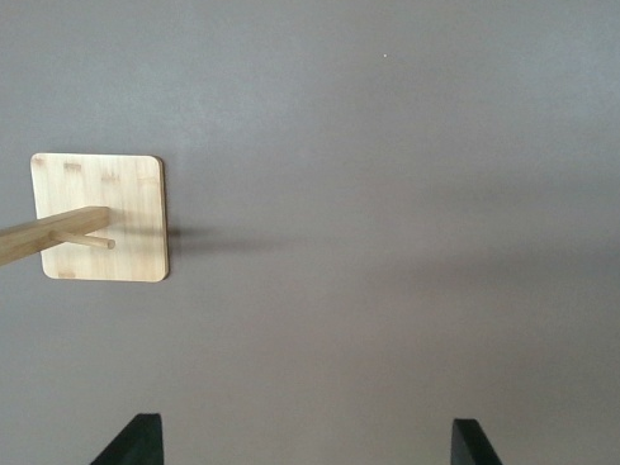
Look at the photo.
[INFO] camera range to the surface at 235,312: 65.8 centimeters
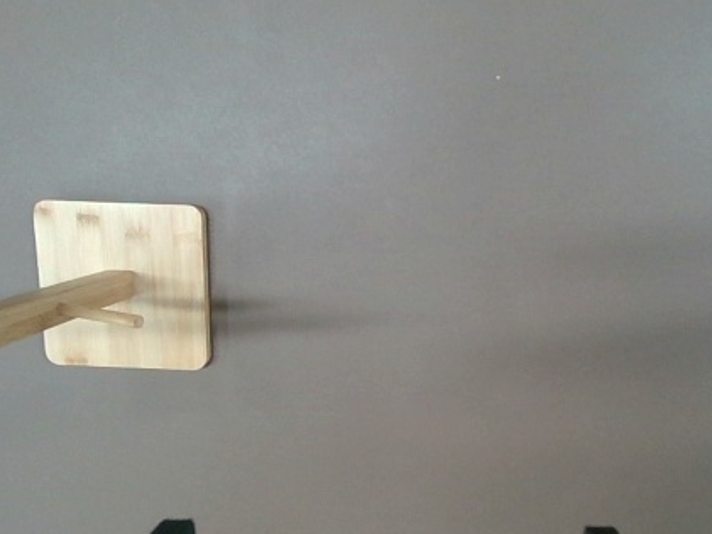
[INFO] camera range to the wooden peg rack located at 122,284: 62.9 centimeters
